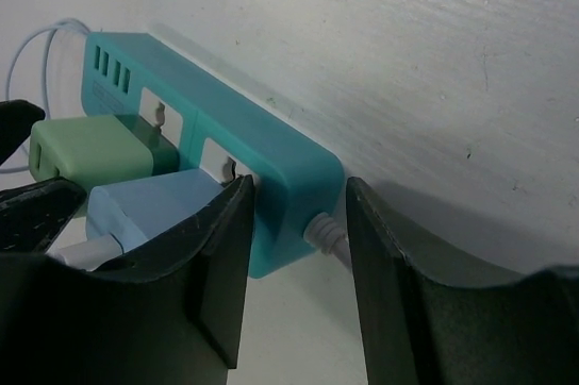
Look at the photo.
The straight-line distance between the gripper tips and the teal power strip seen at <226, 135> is 3.5 centimeters.
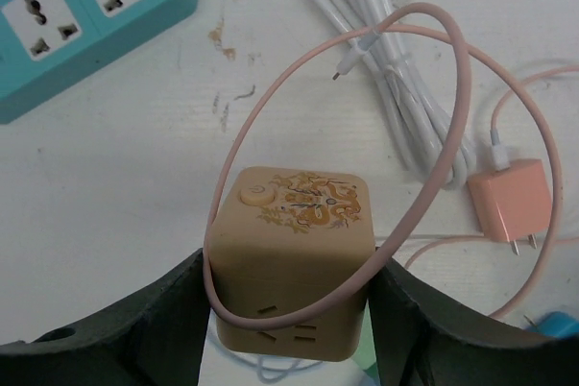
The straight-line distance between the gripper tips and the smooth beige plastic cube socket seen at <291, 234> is 3.2 centimeters.
